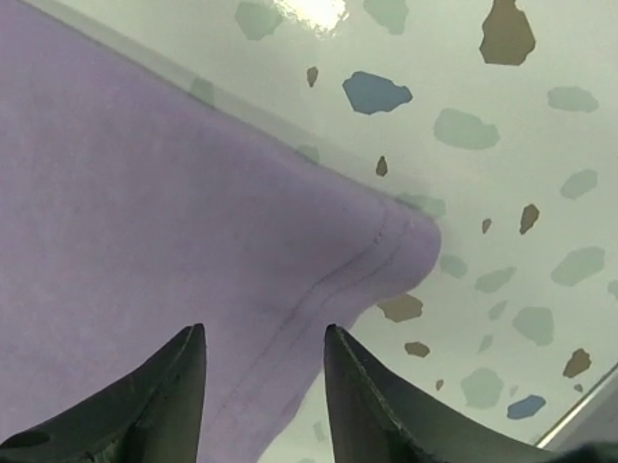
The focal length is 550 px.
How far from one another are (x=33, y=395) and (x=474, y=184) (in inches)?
6.54

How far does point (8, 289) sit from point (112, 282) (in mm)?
33

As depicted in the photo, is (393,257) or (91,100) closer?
(91,100)

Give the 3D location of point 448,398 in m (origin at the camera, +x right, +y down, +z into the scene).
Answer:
(0.055, 0.066, 0.215)

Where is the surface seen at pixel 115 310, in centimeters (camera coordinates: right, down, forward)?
(-6.4, 2.6, 17.3)

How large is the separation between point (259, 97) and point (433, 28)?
50 millimetres

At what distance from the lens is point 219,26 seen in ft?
0.472

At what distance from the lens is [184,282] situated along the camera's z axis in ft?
0.567

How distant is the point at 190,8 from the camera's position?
0.461 feet

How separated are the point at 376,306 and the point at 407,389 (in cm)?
9.2

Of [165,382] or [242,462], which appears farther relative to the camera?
[242,462]

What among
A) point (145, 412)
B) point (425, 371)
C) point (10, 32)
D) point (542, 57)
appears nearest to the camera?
point (145, 412)

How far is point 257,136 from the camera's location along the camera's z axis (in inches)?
6.15

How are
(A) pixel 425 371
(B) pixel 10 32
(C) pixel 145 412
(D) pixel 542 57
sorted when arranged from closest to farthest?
(C) pixel 145 412 → (B) pixel 10 32 → (D) pixel 542 57 → (A) pixel 425 371

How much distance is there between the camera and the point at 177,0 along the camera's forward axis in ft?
0.457

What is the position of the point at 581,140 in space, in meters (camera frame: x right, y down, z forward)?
(0.083, -0.028, 0.175)

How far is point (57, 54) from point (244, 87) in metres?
0.049

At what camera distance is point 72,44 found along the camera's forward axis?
0.451 feet

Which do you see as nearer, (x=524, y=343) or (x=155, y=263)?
(x=155, y=263)

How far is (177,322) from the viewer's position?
0.179m

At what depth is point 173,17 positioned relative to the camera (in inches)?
5.54

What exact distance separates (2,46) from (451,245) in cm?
14.4

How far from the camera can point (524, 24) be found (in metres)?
0.157
